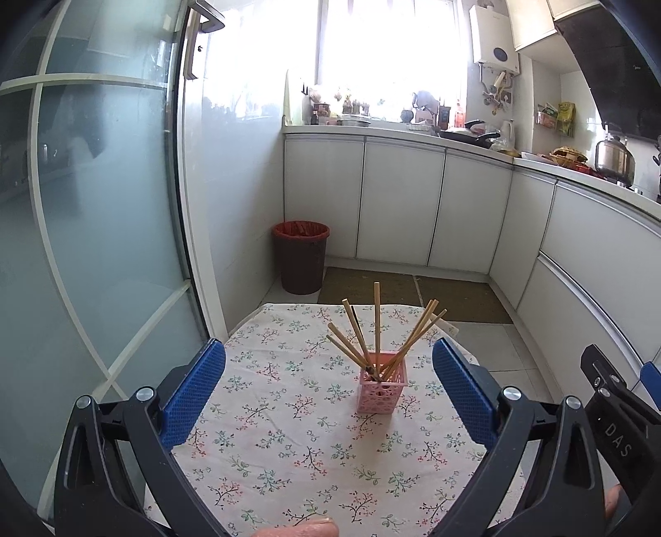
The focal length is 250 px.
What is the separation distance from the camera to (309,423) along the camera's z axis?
0.391 m

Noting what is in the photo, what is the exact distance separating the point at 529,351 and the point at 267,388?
1.093 meters

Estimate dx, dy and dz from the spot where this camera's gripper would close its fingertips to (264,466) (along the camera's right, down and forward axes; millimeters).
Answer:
(-105, 275, 176)

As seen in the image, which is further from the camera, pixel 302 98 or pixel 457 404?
pixel 302 98

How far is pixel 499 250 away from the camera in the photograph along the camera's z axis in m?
1.191

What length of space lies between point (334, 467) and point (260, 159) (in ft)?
3.325

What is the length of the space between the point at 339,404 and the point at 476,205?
1181 millimetres

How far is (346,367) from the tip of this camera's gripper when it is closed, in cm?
42.3

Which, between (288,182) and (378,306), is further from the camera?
(288,182)

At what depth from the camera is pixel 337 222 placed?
130.4 cm

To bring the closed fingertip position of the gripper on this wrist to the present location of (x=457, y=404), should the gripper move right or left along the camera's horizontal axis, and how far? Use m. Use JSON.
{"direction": "right", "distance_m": 0.050}

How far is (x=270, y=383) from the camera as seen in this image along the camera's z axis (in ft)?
1.526

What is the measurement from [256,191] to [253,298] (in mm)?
449

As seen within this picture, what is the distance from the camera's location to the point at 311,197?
1.260 m

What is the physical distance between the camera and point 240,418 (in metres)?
0.382

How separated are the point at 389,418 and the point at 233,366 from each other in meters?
0.337

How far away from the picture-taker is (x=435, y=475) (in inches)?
11.31

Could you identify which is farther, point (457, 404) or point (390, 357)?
point (390, 357)

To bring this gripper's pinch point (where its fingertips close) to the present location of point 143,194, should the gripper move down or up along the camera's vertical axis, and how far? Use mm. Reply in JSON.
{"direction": "up", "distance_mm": 150}

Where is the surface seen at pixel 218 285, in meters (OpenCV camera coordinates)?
(-0.356, 0.047, 0.754)

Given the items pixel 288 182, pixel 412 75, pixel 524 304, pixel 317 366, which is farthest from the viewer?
pixel 412 75

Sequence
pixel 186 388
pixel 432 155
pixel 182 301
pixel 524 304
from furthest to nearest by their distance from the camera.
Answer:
pixel 432 155 → pixel 524 304 → pixel 182 301 → pixel 186 388

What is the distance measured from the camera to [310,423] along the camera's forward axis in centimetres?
39.1

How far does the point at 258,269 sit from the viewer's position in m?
1.076

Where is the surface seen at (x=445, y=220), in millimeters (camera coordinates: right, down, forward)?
(592, -258, 1210)

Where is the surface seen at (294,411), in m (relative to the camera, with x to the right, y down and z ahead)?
(-0.065, 0.256, 0.411)

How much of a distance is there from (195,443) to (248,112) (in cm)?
95.4
